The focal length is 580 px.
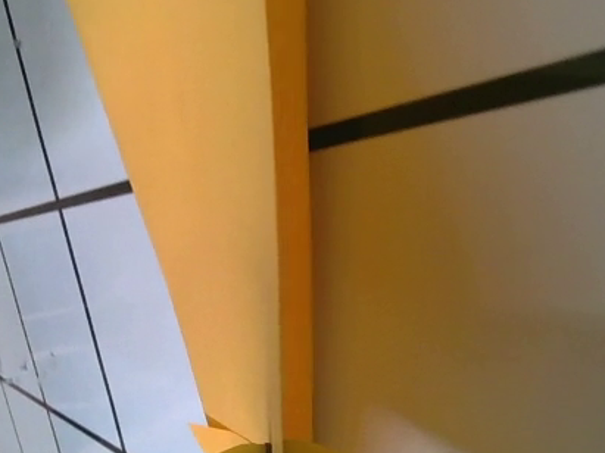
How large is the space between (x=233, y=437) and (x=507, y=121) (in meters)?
0.105

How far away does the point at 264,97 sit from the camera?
10.4 cm

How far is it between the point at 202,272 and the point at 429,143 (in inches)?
2.74

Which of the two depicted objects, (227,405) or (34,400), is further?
(34,400)

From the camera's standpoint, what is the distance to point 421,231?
3.60 inches

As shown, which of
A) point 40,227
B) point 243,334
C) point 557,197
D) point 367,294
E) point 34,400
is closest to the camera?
point 557,197

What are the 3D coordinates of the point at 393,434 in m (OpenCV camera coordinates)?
(0.017, 0.038, 0.106)

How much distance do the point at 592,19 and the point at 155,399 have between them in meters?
0.160

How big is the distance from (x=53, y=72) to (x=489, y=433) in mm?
162

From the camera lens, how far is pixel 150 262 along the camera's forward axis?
163 mm

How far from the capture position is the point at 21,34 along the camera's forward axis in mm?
194

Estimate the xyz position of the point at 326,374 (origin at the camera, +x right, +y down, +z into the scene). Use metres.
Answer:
(0.005, 0.030, 0.117)

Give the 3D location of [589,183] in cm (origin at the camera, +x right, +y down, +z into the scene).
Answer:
(3.4, -0.5, 7.2)

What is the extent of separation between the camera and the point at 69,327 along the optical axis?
0.753 feet

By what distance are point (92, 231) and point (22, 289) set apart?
0.350 feet

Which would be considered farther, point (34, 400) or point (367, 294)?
point (34, 400)

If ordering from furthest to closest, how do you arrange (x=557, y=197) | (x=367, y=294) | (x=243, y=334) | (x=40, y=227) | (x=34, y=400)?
(x=34, y=400), (x=40, y=227), (x=243, y=334), (x=367, y=294), (x=557, y=197)

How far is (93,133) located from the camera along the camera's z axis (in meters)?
0.171

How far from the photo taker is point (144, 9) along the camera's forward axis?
128mm

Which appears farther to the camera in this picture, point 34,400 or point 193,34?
point 34,400

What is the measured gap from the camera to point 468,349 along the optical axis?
0.090 metres

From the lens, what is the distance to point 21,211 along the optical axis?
0.791ft

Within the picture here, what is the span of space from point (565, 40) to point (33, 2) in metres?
0.167
